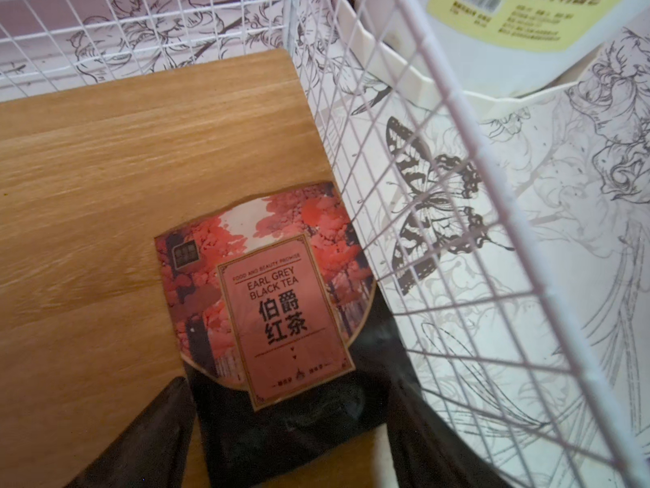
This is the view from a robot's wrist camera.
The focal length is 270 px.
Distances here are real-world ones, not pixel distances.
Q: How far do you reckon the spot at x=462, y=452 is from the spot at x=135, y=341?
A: 11.0 cm
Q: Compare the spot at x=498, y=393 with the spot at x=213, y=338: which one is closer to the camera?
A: the spot at x=213, y=338
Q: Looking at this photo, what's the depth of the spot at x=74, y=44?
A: 12.4 cm
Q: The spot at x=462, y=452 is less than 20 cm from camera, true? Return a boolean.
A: true
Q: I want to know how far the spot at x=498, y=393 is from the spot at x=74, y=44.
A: 25.5 cm
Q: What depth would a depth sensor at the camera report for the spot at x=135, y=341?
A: 9.9 cm
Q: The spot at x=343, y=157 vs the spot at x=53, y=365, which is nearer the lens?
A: the spot at x=53, y=365
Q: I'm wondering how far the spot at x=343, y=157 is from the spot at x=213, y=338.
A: 9.9 cm
